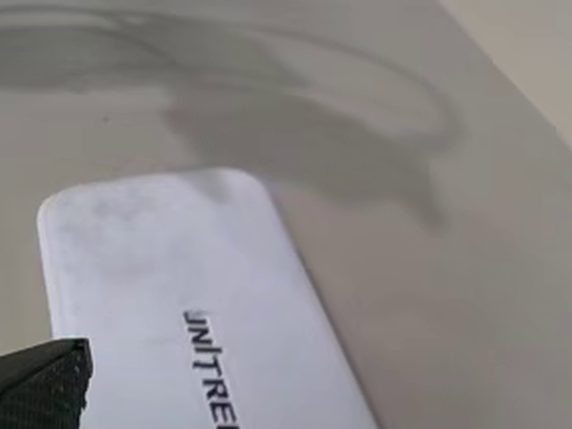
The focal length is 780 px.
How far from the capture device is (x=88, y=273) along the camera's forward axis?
0.887ft

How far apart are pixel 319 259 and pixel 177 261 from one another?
0.054 m

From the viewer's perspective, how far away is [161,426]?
0.739 ft

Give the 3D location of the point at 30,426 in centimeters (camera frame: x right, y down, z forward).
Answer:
(-2.7, 2.2, 7.9)

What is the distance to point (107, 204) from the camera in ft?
0.986

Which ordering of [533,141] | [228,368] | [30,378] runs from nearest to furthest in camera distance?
[30,378]
[228,368]
[533,141]

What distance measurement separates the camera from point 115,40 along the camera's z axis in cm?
41.6

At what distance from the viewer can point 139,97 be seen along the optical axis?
0.377 m

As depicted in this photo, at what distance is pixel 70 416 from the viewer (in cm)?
9.4

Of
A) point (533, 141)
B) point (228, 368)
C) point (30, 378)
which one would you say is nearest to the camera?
point (30, 378)

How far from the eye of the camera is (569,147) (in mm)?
387

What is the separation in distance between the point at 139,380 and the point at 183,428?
0.87 inches

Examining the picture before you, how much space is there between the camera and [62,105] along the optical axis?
36.5 cm

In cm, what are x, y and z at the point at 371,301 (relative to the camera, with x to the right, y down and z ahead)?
(3.1, 3.2, 28.3)

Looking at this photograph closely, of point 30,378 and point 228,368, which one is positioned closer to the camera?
point 30,378

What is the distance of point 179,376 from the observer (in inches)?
9.40

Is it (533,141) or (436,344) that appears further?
(533,141)

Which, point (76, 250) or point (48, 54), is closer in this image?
point (76, 250)

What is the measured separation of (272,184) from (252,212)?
1.36 inches

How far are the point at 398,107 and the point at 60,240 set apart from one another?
0.189m

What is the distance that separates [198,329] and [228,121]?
0.139 metres

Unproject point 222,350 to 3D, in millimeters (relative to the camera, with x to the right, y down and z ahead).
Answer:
(-20, 44, 248)

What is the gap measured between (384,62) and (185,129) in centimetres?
13.1
